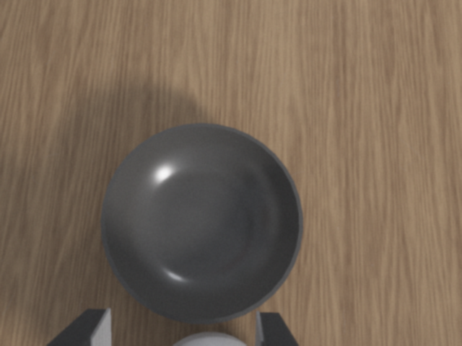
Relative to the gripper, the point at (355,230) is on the right.
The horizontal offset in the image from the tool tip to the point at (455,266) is 20 cm right.
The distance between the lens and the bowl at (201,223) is 33 cm.
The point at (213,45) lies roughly 31 cm from the fingertips.
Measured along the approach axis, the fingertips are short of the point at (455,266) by 23 cm.
